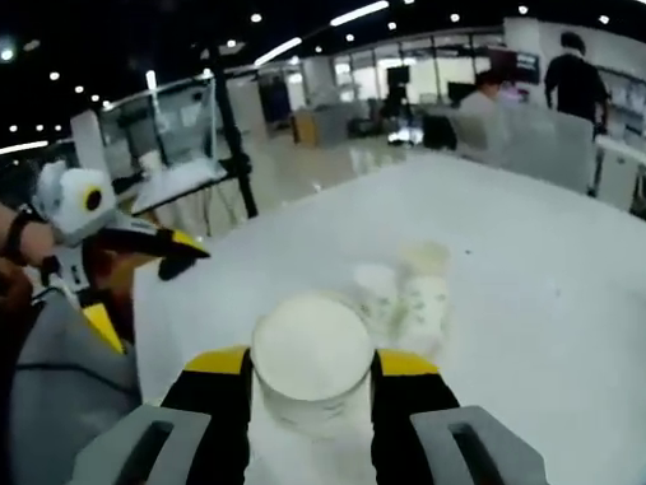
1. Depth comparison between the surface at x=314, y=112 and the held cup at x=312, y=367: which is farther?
The surface at x=314, y=112.
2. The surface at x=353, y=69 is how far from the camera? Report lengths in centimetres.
456.2 cm.
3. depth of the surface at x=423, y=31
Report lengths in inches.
146.3 in.
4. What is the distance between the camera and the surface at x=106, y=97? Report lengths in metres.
3.508 m.
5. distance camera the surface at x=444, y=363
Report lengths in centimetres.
28.6 cm.
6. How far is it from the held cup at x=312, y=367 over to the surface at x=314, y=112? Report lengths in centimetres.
522.8 cm.
